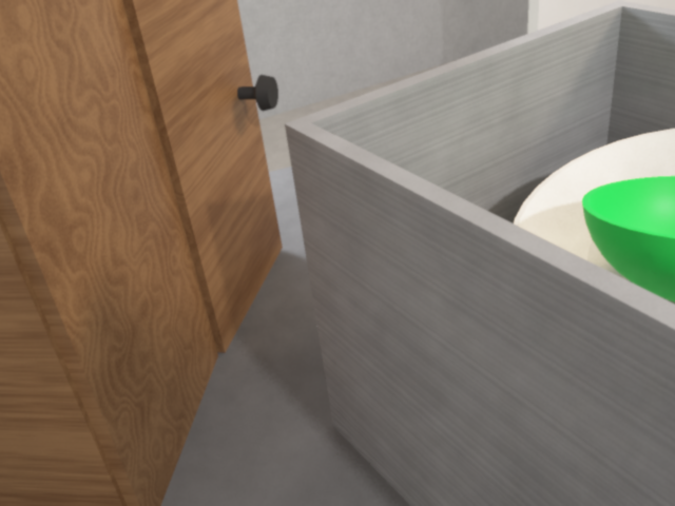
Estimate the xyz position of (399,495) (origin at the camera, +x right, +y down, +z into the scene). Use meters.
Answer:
(0.037, 0.146, 0.424)

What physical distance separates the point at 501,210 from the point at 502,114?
0.225 feet

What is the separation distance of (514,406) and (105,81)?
0.267 metres

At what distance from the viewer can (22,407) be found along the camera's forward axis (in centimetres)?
36.5

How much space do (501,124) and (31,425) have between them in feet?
1.051

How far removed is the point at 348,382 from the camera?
0.421 metres

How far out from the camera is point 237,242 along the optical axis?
56.1cm

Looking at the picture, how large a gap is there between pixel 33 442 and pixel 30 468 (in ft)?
0.080

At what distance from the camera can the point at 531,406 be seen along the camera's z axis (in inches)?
10.78

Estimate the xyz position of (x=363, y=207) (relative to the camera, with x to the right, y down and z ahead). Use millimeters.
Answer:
(12, -21, 321)

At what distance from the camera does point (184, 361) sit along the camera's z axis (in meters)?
0.479

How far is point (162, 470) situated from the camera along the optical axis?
44.1 cm

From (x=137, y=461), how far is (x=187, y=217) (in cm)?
16.3

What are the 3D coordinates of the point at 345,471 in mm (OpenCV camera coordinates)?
(5, 138, 443)

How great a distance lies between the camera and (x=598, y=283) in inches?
8.70

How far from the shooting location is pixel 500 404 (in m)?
0.291

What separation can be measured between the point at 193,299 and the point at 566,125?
28.3 cm

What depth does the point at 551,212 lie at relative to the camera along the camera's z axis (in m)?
0.401
